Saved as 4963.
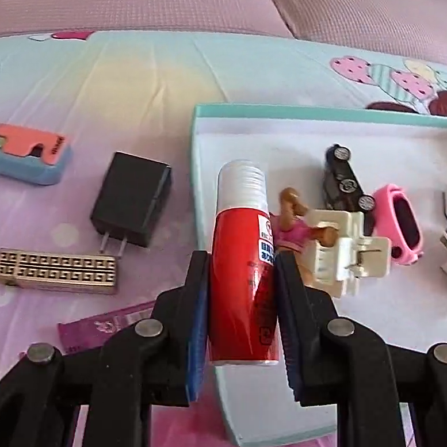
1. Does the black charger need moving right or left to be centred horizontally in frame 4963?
right
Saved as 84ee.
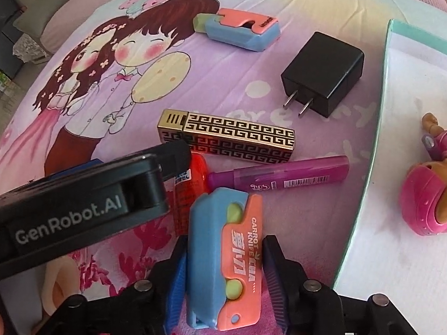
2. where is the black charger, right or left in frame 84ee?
right
